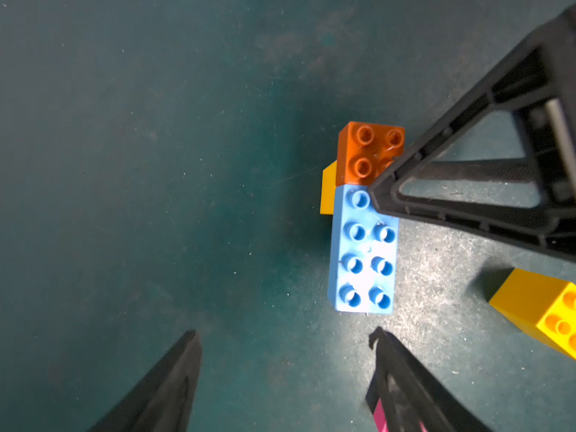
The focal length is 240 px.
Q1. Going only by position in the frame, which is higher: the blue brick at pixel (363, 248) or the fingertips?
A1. the blue brick at pixel (363, 248)

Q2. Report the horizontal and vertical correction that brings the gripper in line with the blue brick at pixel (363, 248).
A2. right: 40 millimetres; up: 14 millimetres

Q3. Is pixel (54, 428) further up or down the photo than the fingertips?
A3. down

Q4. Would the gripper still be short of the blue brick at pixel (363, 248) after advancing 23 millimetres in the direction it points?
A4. yes

